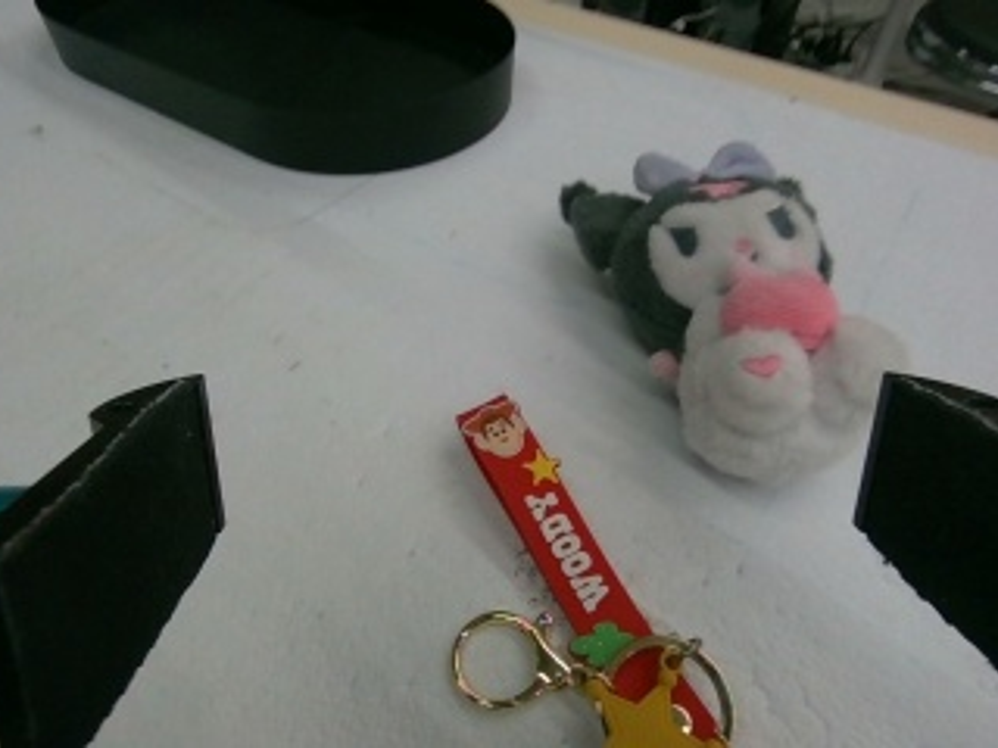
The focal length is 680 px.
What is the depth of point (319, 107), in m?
0.340
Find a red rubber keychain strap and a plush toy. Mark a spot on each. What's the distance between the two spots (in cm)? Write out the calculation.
Red rubber keychain strap: at (516, 465), depth: about 18.4 cm
Plush toy: at (709, 250), depth: about 19.3 cm
Gap across the image: about 8.2 cm
Depth gap = 19.3 - 18.4 = 0.9 cm
Distance = sqrt(gap across the image^2 + depth gap^2) = sqrt(8.2^2 + 0.9^2) = 8.2 cm
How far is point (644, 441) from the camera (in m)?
0.206
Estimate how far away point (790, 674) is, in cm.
16.0
